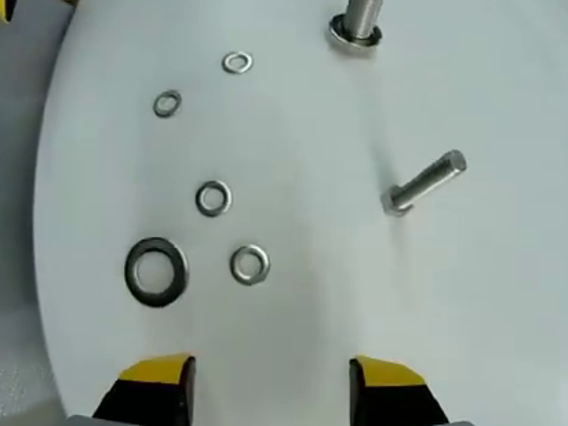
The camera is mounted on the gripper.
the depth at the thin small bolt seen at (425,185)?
11.1 cm

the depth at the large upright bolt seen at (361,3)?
13.2 cm

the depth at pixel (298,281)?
13.8 cm

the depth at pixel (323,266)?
14.0 cm

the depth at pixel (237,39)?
17.2 cm

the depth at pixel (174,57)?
16.8 cm

